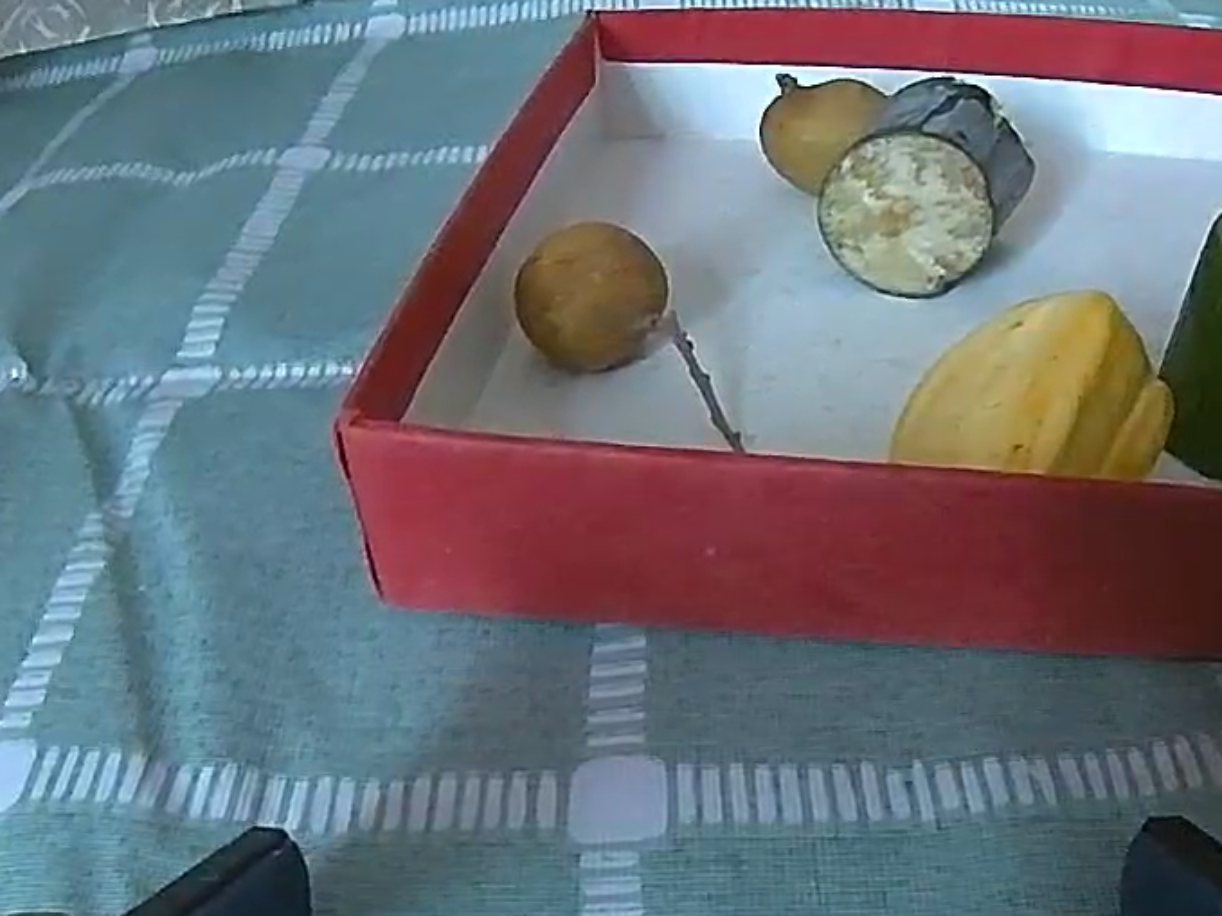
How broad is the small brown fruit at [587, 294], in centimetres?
2.7 cm
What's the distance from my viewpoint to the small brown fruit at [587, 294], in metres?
0.233 m
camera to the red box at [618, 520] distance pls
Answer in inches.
7.1 in
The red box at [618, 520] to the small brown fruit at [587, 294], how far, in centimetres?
6.7 cm
